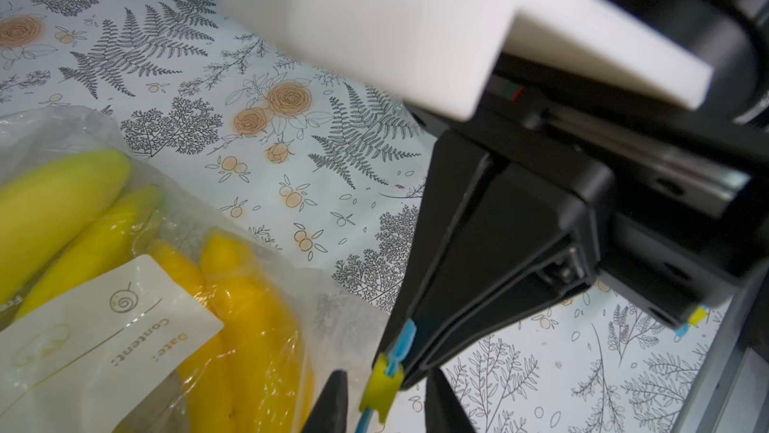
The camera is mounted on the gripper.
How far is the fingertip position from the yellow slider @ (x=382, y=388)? The yellow slider @ (x=382, y=388) is 0.002 meters away.
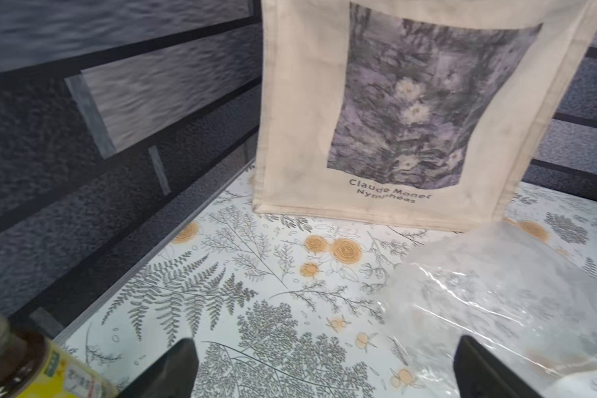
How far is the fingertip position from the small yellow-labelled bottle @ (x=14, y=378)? The small yellow-labelled bottle @ (x=14, y=378) is 0.164 meters away.
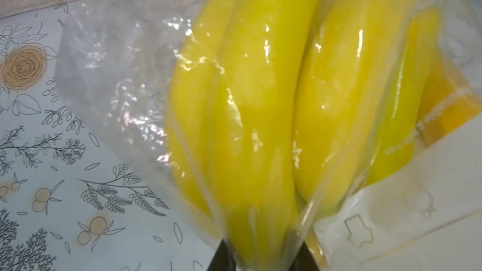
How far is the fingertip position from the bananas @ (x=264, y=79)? The bananas @ (x=264, y=79) is 0.061 meters away.
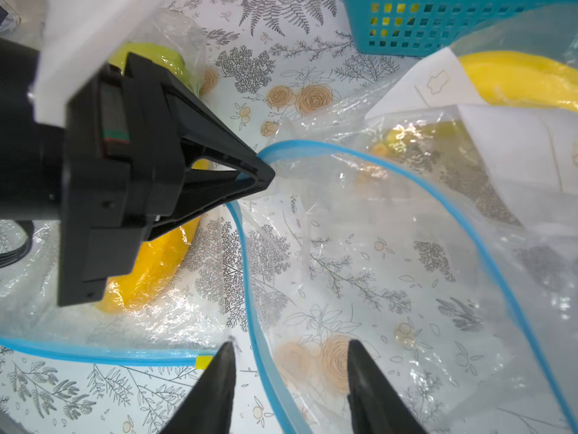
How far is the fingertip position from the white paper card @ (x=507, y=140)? The white paper card @ (x=507, y=140) is 0.126 meters away.
